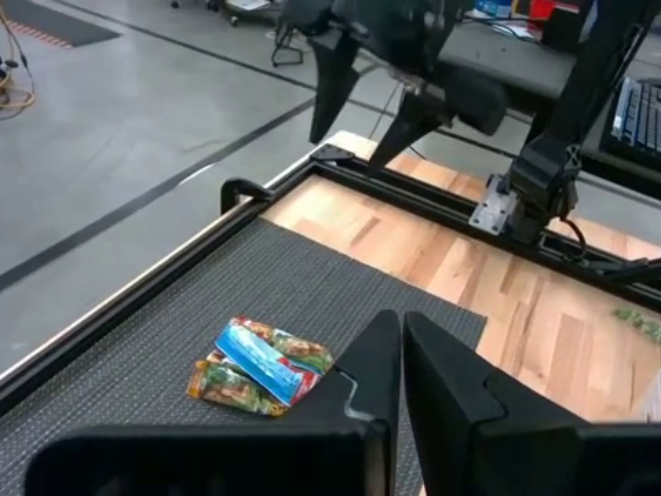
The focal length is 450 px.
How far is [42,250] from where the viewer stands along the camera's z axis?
179.2 cm

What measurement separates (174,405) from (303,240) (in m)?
0.286

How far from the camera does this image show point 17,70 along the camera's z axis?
292.5cm

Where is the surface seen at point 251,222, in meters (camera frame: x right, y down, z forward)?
(-0.115, -0.037, 0.663)

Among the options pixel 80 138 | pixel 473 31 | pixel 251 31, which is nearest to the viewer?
pixel 473 31

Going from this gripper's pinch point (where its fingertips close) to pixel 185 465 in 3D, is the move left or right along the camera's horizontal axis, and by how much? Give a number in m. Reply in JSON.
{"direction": "left", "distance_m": 0.029}

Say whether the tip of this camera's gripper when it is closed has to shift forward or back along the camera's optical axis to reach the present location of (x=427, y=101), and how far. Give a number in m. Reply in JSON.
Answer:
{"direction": "forward", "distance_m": 0.209}

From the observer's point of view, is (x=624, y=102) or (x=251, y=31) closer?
(x=624, y=102)

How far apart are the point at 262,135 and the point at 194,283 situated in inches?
86.80

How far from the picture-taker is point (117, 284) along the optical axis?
167.7 cm

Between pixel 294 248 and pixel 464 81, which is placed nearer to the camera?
pixel 464 81

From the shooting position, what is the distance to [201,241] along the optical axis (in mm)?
605

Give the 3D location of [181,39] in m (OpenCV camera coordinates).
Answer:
(-1.213, -1.700, 3.714)

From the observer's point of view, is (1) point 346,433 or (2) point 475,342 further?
(2) point 475,342

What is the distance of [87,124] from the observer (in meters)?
2.547

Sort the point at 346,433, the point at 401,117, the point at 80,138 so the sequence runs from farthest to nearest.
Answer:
1. the point at 80,138
2. the point at 401,117
3. the point at 346,433

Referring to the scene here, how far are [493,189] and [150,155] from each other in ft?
6.802

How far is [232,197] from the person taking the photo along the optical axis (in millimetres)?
691

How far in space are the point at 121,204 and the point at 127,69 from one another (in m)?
1.592

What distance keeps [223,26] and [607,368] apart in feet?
14.146

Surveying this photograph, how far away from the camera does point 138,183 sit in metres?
2.171

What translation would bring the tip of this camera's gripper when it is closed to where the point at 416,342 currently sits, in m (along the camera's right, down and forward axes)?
(-0.001, -0.002, -0.023)

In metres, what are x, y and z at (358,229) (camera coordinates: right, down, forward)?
(0.043, -0.028, 0.677)

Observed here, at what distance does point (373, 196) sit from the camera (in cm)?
74.4

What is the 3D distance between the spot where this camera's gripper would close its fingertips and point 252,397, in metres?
0.354

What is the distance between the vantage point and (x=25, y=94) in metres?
2.728

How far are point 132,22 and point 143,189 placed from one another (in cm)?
247.5
